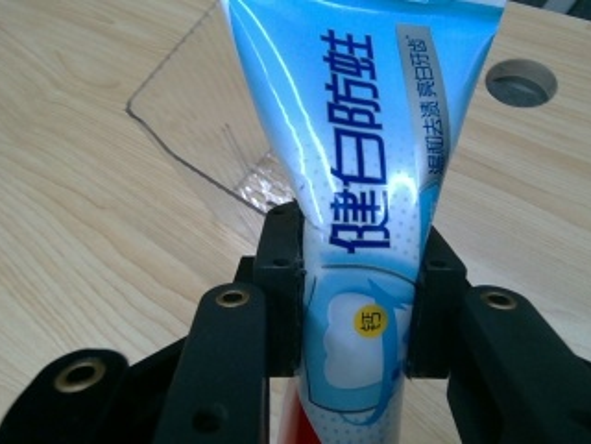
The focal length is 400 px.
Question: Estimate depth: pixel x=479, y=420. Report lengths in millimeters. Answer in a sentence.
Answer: It's 64 mm away.

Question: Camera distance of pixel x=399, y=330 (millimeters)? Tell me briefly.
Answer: 79 mm, roughly.

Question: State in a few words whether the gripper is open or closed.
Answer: Closed around an object

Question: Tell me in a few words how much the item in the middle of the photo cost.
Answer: Can't tell from the photo

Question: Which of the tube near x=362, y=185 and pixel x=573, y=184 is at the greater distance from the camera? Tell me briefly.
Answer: Farther: pixel x=573, y=184

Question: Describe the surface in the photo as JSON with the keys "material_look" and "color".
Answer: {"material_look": "wood grain", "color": "light beige"}

